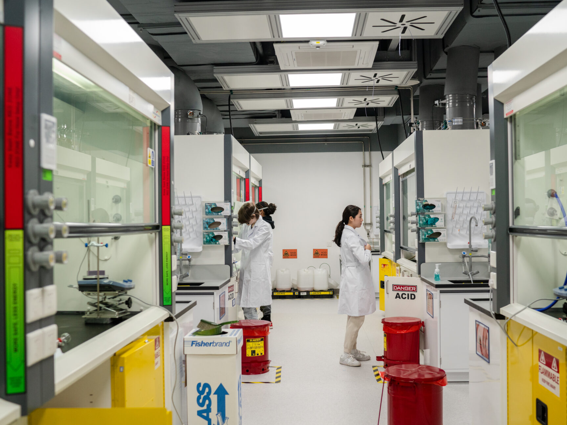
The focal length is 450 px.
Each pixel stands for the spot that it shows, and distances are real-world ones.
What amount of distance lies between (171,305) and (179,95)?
2.93 metres

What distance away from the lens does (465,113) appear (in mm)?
4302

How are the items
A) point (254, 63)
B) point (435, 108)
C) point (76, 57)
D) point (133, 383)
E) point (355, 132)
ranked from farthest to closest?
point (355, 132) > point (435, 108) > point (254, 63) > point (133, 383) > point (76, 57)

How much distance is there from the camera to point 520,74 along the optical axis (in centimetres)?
204

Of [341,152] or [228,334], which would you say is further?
[341,152]

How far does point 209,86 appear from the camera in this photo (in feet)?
18.1

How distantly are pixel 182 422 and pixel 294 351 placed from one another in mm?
2018

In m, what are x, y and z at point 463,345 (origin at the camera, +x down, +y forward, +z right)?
(1.05, 3.59, 1.43)

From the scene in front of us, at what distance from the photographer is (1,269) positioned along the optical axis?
116cm

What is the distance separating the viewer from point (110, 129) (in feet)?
8.76

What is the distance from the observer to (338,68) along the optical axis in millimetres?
4146

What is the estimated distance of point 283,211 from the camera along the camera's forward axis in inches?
323

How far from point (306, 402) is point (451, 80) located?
3.12 metres

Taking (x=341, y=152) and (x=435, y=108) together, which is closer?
(x=435, y=108)

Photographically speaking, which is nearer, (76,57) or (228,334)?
(76,57)

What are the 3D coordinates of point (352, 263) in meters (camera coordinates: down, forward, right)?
(0.45, 3.99, 0.61)

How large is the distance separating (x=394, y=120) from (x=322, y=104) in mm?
2396

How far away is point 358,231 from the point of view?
8.02 m

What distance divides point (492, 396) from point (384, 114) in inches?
212

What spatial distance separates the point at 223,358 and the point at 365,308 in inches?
71.0

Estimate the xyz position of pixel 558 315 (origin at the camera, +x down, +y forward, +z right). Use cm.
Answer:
(47, 207, 126)

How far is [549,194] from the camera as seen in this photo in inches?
88.0

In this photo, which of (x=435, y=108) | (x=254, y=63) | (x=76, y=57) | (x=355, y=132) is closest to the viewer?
(x=76, y=57)
